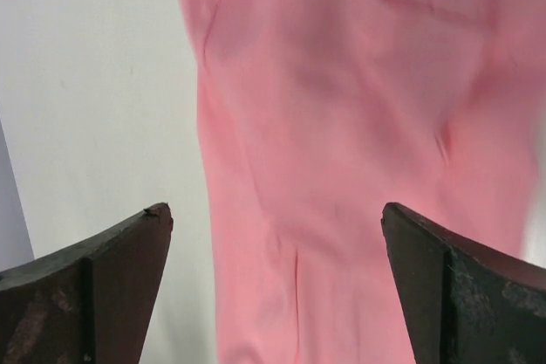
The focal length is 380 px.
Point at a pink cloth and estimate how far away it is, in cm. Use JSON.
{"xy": [381, 54], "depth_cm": 22.1}
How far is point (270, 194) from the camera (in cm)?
29.8
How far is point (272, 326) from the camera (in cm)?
33.9
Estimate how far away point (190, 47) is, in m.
0.304
